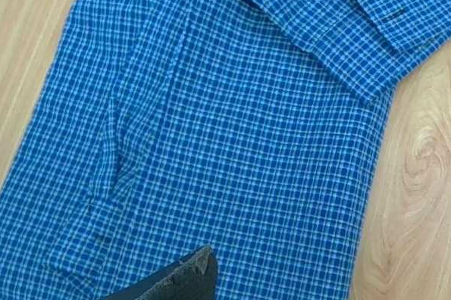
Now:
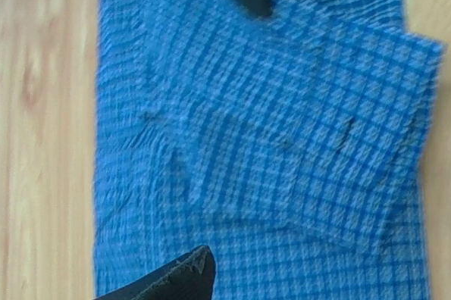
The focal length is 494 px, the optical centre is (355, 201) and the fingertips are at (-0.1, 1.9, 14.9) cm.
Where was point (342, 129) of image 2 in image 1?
[393, 11]
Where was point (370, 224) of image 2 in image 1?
[373, 80]
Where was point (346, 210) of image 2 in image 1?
[362, 63]
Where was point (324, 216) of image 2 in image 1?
[344, 59]
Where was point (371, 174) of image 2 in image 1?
[394, 48]
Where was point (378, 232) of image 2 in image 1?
[376, 89]
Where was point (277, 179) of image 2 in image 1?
[324, 16]
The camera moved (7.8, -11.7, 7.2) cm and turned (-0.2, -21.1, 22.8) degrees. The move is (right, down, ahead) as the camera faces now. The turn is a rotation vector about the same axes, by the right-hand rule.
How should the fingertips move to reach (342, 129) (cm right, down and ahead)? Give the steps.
Same point in image 1: (393, 11)
Lens distortion: small
With the camera's turn undone = (393, 11) rotated by (0.2, 21.1, -22.8) degrees = (498, -42)
Parallax in y = -42 - 129 = -171 px
Pixels from centre = -42 - 201 = -243 px
Depth = (focal length * move down - pixels from centre * move ahead) / parallax = (494 * (-11.7) - (-243) * 7.2) / (-171) = (-5779.8 - (-1749.6)) / (-171) = -4030.2 / (-171) = 23.6 cm
Right of the camera = (x - centre x) * depth / focal length = (342 - 355) * 23.6 / 494 = -0.6 cm
Down from the camera = (y - centre y) * depth / focal length = (129 - 201) * 23.6 / 494 = -3.4 cm
Offset = (right, down, depth) - fingertips = (-0.6, -3.4, 23.6) - (-0.1, 1.9, 14.9) = (-0.5, -5.3, 8.7) cm
Between the fingers? no
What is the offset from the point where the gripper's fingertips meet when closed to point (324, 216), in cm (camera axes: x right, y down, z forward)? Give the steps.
Same point in image 1: (344, 59)
Lens distortion: small
With the camera's turn undone = (344, 59) rotated by (0.2, 21.1, -22.8) degrees = (469, 31)
Parallax in y = 31 - 216 = -185 px
Pixels from centre = 31 - 201 = -170 px
Depth = (focal length * move down - pixels from centre * move ahead) / parallax = (494 * (-11.7) - (-170) * 7.2) / (-185) = (-5779.8 - (-1224)) / (-185) = -4555.8 / (-185) = 24.6 cm
Right of the camera = (x - centre x) * depth / focal length = (324 - 355) * 24.6 / 494 = -1.5 cm
Down from the camera = (y - centre y) * depth / focal length = (216 - 201) * 24.6 / 494 = 0.7 cm
Offset = (right, down, depth) - fingertips = (-1.5, 0.7, 24.6) - (-0.1, 1.9, 14.9) = (-1.4, -1.2, 9.7) cm
Between the fingers? no
